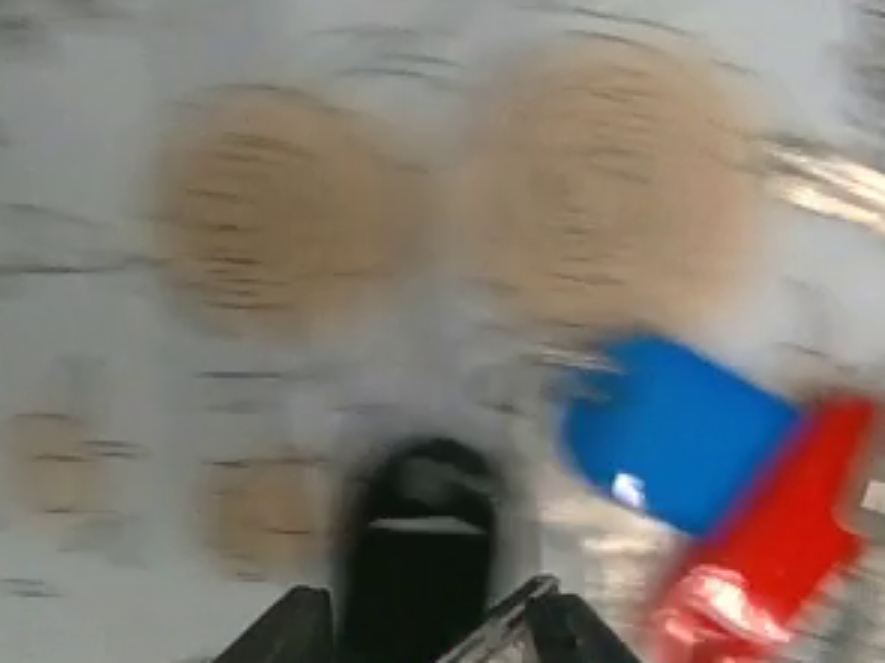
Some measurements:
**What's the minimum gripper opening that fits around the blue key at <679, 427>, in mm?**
30 mm.

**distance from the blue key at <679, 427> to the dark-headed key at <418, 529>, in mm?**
36 mm.

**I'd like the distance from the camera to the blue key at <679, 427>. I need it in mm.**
152 mm.

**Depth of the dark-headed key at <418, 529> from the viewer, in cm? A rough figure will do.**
15 cm.

